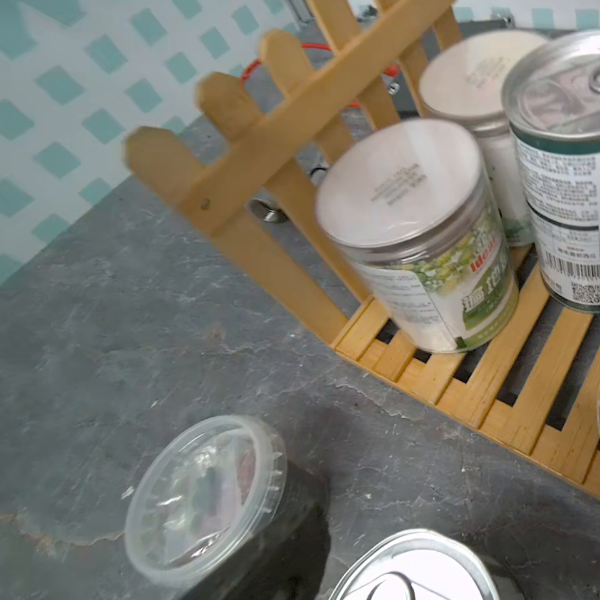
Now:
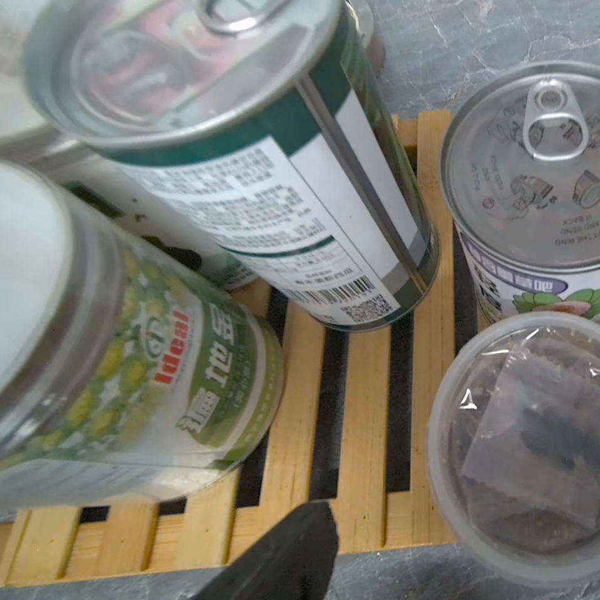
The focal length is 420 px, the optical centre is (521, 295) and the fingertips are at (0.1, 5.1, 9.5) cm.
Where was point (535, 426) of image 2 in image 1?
out of view
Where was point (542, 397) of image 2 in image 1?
out of view
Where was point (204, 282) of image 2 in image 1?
[503, 230]
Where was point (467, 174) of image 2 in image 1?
out of view
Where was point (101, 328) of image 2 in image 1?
[468, 223]
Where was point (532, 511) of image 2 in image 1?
out of view
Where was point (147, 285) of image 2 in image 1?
[489, 213]
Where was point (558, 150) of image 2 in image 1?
out of view
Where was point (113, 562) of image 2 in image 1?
[382, 368]
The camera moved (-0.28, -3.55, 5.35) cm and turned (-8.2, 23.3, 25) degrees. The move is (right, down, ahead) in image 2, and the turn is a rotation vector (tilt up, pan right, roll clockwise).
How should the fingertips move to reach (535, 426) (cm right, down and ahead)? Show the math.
Same point in image 1: out of view, so can't triangulate
Estimated depth ≈ 12.4 cm
Right of the camera ≈ 0.4 cm
Down from the camera ≈ 3.6 cm
From the fingertips = (right, down, depth) − fingertips = (0.4, 3.6, 12.4) − (0.1, 5.1, 9.5) = (0.3, -1.5, 2.9) cm
Between the fingers? no
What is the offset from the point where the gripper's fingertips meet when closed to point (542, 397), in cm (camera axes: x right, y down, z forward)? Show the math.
Same point in image 1: out of view, so can't triangulate
Estimated depth ≈ 12.6 cm
Right of the camera ≈ 0.6 cm
Down from the camera ≈ 2.8 cm
From the fingertips = (right, down, depth) − fingertips = (0.6, 2.8, 12.6) − (0.1, 5.1, 9.5) = (0.5, -2.3, 3.1) cm
Between the fingers? no
